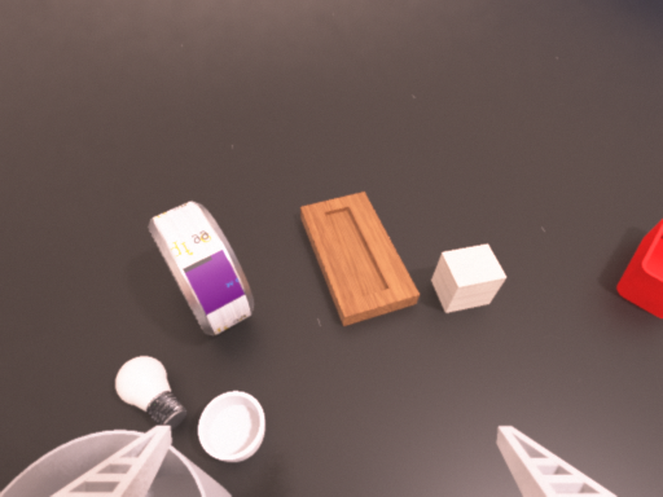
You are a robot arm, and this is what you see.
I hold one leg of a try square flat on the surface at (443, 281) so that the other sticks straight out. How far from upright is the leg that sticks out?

~90 deg.

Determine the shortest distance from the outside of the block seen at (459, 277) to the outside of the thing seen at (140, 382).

~7 in.

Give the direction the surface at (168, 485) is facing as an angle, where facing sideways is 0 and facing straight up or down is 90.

~90 deg.

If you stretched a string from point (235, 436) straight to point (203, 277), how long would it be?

~4 in.

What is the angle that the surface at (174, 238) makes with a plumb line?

~85 deg.

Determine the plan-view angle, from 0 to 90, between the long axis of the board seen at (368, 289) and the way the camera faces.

~21 deg.

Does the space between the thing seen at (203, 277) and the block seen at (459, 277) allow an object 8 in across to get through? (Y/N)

N.

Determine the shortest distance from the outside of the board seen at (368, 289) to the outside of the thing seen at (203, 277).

~2 in.

